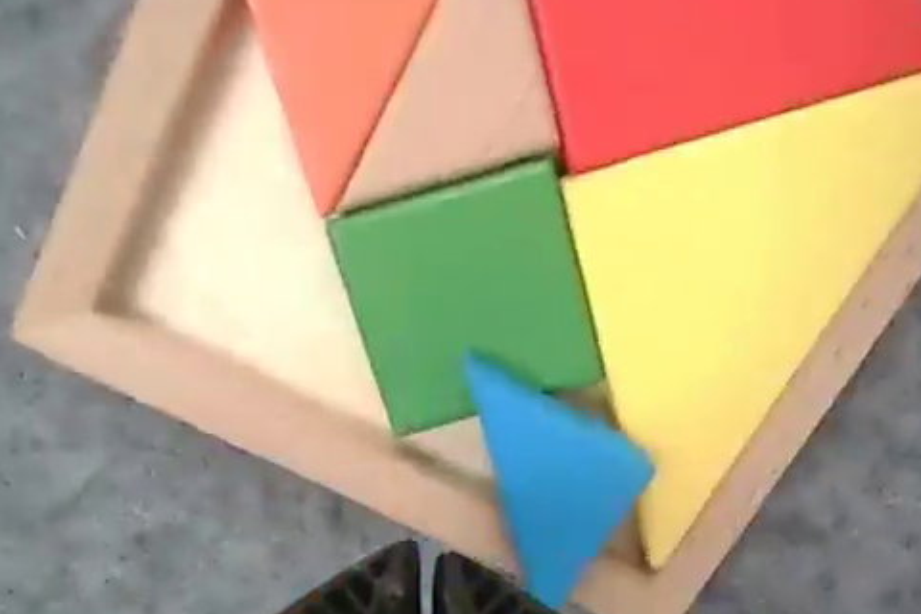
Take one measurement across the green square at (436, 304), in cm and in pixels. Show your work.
True size ~ 3.4 cm
Edges: (360, 325), (579, 267)
Size in pixels = sqrt((579 - 360)**2 + (325 - 267)**2) = 227 px
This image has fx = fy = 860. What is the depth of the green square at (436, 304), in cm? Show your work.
Distance = focal length * true size / size in pixels = 860 * 3.4 / 227 = 12.9 cm
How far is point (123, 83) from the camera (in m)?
0.122
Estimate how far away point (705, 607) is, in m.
0.163
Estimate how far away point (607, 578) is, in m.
0.152
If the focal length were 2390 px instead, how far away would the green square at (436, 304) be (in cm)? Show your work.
Distance = focal length * true size / size in pixels = 2390 * 3.4 / 227 = 35.8 cm
